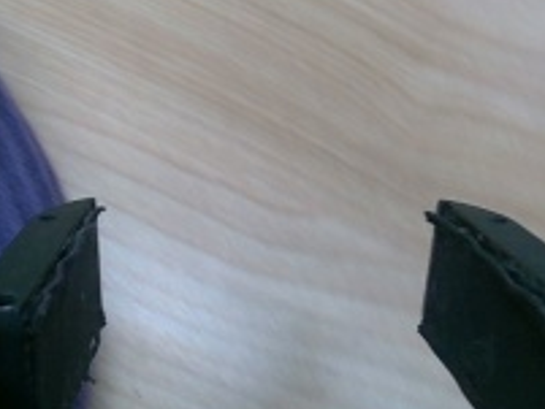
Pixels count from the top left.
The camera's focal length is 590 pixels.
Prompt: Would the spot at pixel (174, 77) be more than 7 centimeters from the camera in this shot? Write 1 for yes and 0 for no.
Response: 1

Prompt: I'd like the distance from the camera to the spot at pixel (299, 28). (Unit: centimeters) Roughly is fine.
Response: Approximately 18 centimeters

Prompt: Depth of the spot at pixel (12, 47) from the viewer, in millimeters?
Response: Approximately 163 millimeters

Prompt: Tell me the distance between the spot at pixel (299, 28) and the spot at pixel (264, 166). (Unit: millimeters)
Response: Approximately 49 millimeters

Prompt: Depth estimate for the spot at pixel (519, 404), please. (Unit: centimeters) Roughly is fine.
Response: Approximately 8 centimeters

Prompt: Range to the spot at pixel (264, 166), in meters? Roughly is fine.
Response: Approximately 0.16 meters

